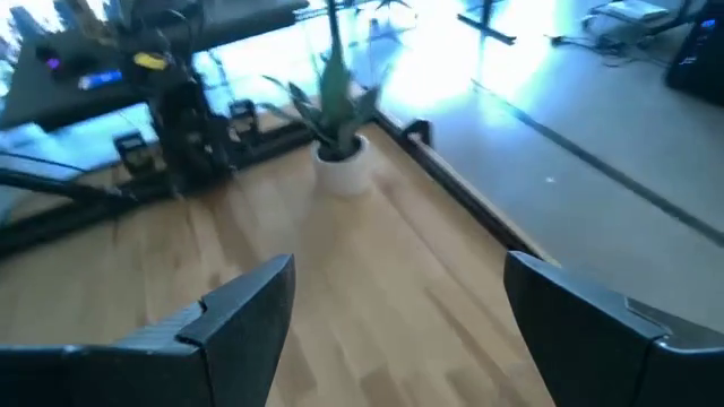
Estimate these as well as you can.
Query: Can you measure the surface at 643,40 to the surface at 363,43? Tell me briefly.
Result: As the crow flies, the surface at 643,40 to the surface at 363,43 is 226.6 centimetres.
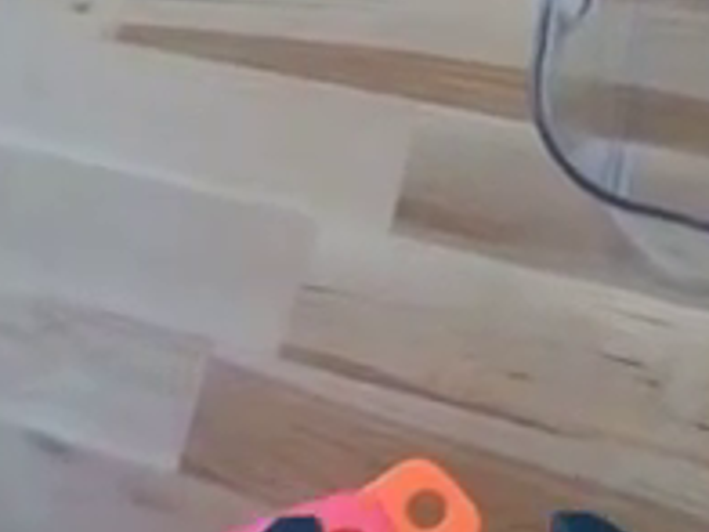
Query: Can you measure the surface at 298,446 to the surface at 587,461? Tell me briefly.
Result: As the crow flies, the surface at 298,446 to the surface at 587,461 is 8.8 centimetres.
